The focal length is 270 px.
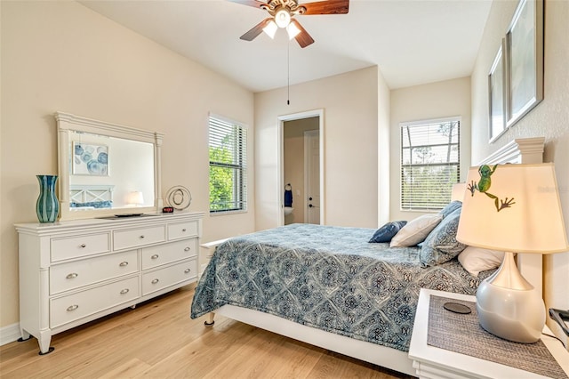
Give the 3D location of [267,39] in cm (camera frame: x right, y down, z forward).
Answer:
(-20, -177, 320)

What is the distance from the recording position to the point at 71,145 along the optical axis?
247 centimetres

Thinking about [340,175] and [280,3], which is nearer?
[280,3]

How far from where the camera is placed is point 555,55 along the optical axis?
113 centimetres

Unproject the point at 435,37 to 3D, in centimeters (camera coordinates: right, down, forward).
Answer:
(175, -176, 315)

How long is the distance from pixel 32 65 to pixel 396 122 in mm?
4813

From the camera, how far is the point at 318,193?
5754mm

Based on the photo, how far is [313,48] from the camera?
3357 millimetres

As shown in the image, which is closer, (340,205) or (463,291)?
(463,291)

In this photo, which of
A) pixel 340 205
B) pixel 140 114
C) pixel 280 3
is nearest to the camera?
pixel 280 3

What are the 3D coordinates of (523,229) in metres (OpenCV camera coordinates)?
(0.75, 0.13, 0.86)

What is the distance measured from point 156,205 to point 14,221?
121 centimetres

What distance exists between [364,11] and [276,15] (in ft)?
3.51

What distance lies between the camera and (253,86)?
459 cm

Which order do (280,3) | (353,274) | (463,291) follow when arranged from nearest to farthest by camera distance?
1. (463,291)
2. (353,274)
3. (280,3)

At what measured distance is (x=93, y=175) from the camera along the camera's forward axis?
265cm

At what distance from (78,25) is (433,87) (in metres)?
4.81

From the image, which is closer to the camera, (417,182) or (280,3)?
(280,3)

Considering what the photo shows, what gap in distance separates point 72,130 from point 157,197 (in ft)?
3.46

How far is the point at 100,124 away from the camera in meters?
2.66

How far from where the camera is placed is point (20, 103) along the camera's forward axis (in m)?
2.19

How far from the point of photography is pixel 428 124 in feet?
14.9

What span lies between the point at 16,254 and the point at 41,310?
1.83ft
